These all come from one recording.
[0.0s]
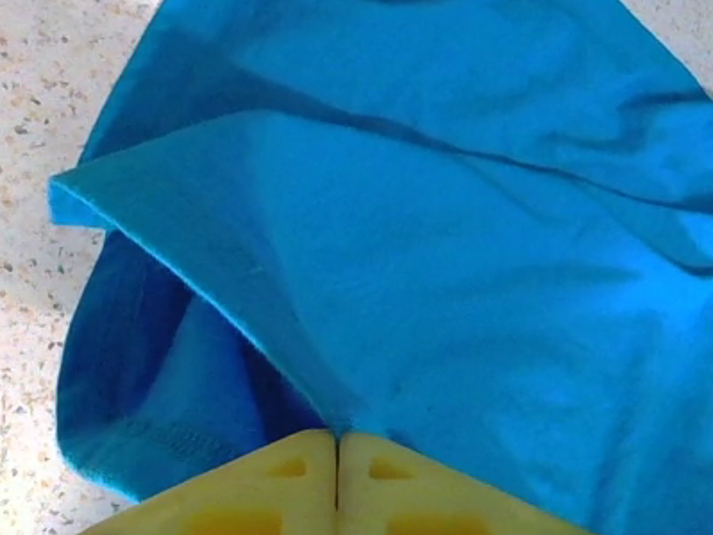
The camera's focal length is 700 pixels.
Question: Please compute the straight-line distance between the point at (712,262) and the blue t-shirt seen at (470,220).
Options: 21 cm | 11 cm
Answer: 21 cm

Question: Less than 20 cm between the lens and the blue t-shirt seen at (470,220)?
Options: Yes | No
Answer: No

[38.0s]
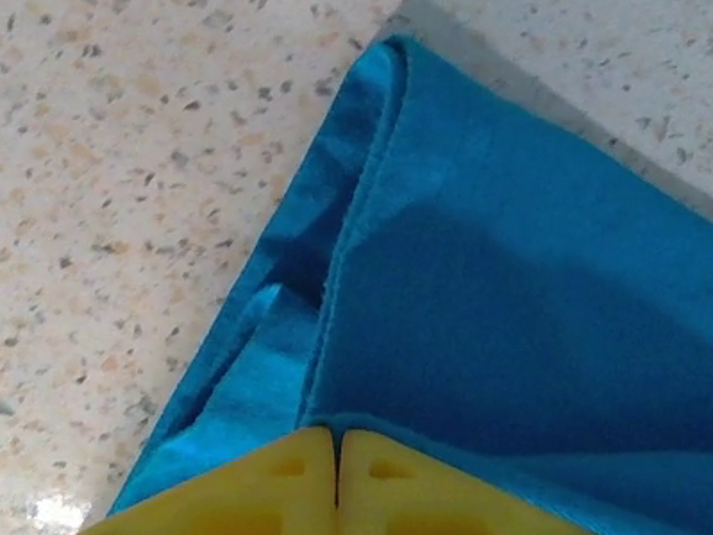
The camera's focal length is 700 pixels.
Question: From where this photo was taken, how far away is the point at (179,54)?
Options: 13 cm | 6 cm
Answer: 13 cm

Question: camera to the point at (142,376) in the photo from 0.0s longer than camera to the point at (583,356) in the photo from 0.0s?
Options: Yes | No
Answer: No

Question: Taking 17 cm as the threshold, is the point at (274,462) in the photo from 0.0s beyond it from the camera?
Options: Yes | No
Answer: No

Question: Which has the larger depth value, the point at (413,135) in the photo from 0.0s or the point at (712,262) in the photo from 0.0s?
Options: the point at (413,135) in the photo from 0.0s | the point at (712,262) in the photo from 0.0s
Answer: the point at (712,262) in the photo from 0.0s

